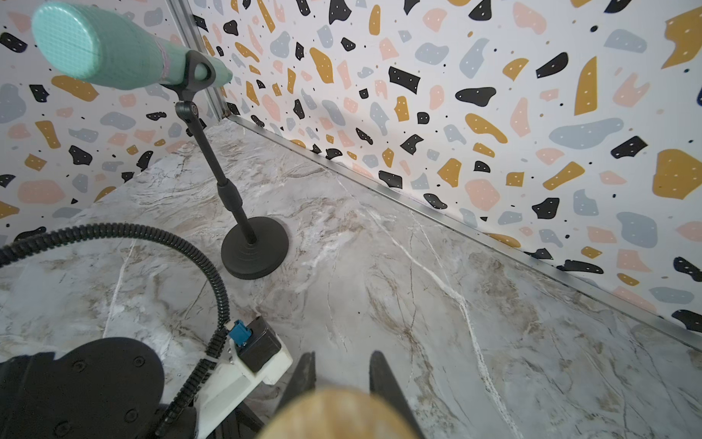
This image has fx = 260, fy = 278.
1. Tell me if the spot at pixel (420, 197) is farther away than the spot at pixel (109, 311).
Yes
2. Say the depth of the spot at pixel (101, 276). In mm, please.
422 mm or so.
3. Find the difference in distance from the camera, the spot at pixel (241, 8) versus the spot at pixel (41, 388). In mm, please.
The spot at pixel (241, 8) is farther by 365 mm.
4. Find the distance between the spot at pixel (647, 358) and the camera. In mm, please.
Depth: 362 mm.
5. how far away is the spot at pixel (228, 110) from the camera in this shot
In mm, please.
It's 723 mm away.
